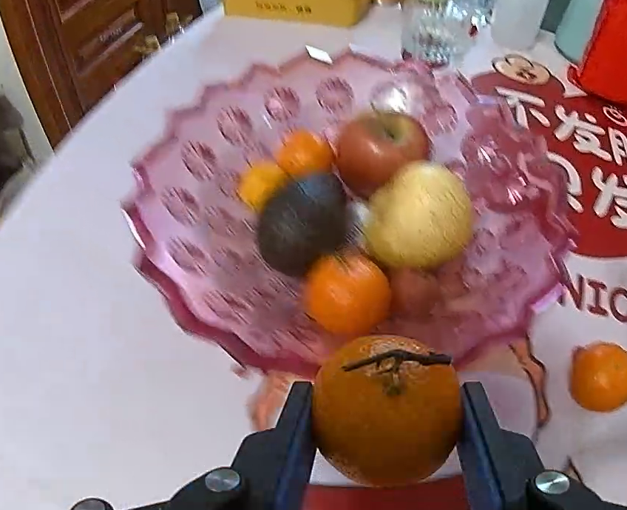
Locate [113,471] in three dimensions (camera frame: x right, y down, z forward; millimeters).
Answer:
(-122, 123, 227)

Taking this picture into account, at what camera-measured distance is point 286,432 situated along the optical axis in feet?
0.31

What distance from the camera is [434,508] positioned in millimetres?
214

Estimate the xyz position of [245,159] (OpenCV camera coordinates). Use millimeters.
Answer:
(-52, -71, 331)

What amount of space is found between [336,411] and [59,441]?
228mm

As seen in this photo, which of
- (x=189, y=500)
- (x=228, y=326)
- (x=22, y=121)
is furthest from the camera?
(x=22, y=121)

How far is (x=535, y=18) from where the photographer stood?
1.557 ft

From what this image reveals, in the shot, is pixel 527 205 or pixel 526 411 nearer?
pixel 526 411

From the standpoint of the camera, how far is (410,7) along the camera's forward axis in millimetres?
449

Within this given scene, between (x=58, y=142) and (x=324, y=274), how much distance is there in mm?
1254

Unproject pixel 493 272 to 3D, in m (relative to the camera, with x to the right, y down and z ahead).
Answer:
(0.108, 0.010, 0.260)

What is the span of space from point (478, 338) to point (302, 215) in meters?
0.12

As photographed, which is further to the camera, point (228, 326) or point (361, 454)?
point (228, 326)

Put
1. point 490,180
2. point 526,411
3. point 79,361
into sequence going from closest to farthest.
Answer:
point 526,411, point 79,361, point 490,180

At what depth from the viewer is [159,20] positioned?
1443mm

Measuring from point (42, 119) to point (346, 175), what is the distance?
3.842ft

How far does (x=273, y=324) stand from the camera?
0.788ft

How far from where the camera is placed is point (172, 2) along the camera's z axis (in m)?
1.47

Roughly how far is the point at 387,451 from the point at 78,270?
0.29 m

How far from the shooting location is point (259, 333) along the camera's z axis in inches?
8.65

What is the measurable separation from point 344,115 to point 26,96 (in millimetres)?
1133

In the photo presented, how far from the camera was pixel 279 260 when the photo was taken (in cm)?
26.4

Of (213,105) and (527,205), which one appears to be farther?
(213,105)
